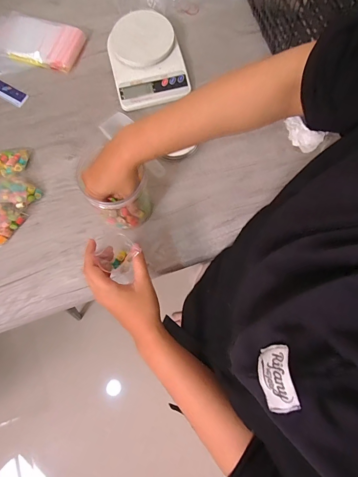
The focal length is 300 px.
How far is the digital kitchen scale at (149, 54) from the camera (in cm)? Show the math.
Edge pixels: (134, 11), (157, 105)
Real size: about 17.7 cm
Size in pixels = sqrt((157 - 134)^2 + (105 - 11)^2) = 97 px
Depth = focal length * real size / size in pixels = 300 * 17.7 / 97 = 54.7 cm
